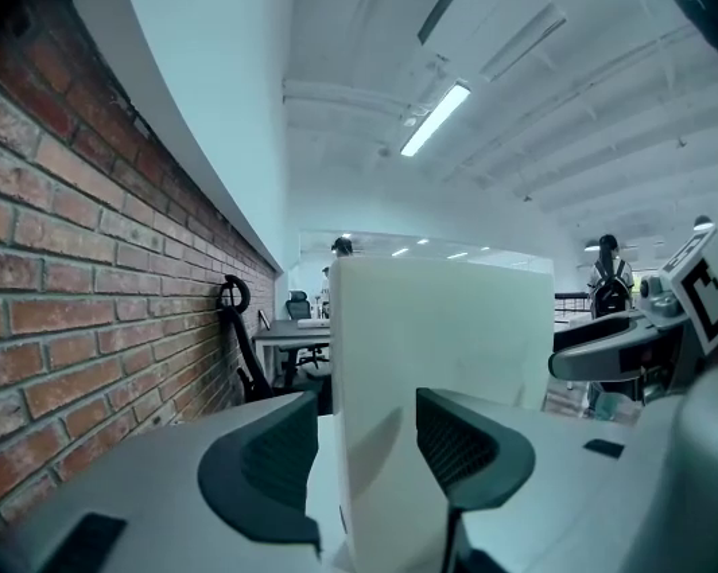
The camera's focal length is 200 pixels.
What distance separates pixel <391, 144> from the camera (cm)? 245.0 cm from the camera.
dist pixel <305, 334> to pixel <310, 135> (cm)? ~242.5 cm
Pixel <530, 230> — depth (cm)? Pixel <530, 230> sits about 386.0 cm away.
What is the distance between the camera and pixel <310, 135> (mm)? The depth is 2254 mm.
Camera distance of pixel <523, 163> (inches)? Roughly 108.7 in.
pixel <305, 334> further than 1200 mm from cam Yes.
